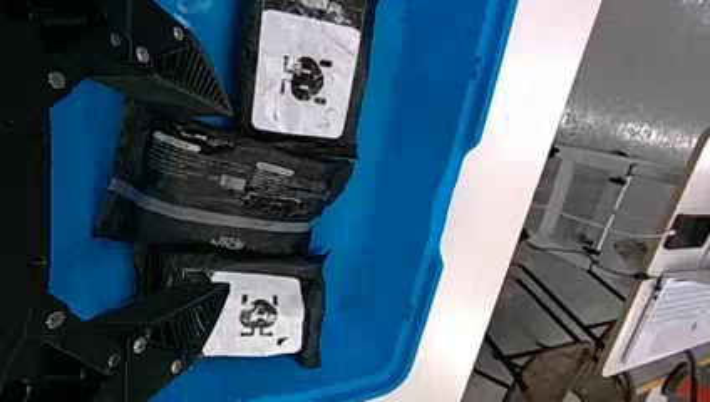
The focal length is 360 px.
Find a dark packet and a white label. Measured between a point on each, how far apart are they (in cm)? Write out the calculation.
Dark packet: pixel (213, 188), depth: about 20.6 cm
White label: pixel (308, 47), depth: about 21.0 cm
Offset in the image plane: about 9.8 cm
Depth offset = 21.0 - 20.6 = 0.4 cm
Total distance = sqrt(offset in the image plane^2 + depth offset^2) = sqrt(9.8^2 + 0.4^2) = 9.8 cm
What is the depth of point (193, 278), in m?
0.226
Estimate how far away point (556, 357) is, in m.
1.321
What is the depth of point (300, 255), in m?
0.272
